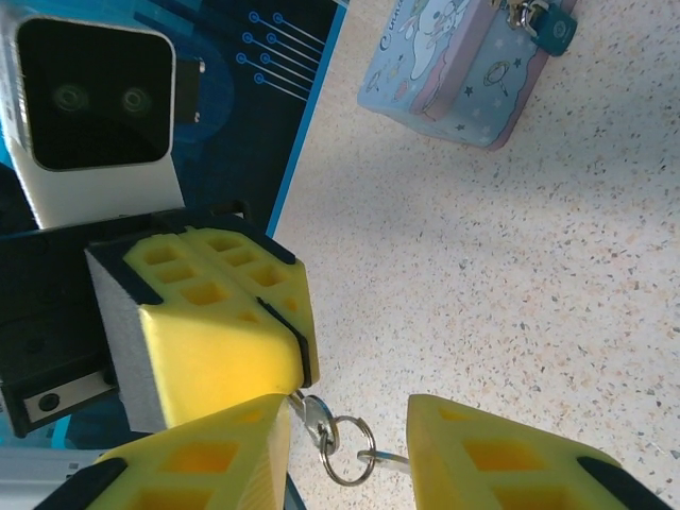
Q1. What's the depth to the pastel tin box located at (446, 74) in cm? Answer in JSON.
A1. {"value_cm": 27.3}

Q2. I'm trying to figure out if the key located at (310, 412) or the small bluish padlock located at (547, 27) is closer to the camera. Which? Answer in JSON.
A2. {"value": "key"}

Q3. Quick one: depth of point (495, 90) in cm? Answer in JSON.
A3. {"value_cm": 29.1}

